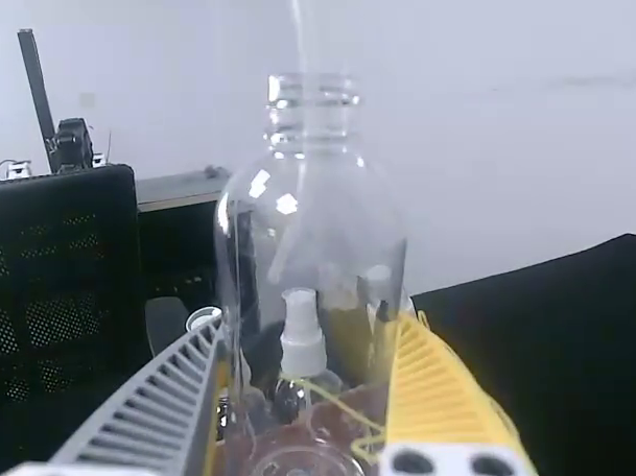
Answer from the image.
**Tell me the distance from the viewpoint to point (x=565, y=425). [cm]**
43.3 cm.

**What's the camera depth reading for point (x=503, y=139)? [cm]**
82.0 cm.

**Where along the depth axis is point (x=100, y=343), counting from the camera? [cm]**
48.0 cm.

**In this photo, does point (x=24, y=346) lie less than 70 cm from the point the shot was taken from? Yes or no?**
Yes.

**How far does the camera sit from point (x=102, y=214)? [cm]**
42.9 cm.

**How far apart are point (x=433, y=396) and point (x=503, y=139) in real space, point to point? [cm]**
80.5 cm.

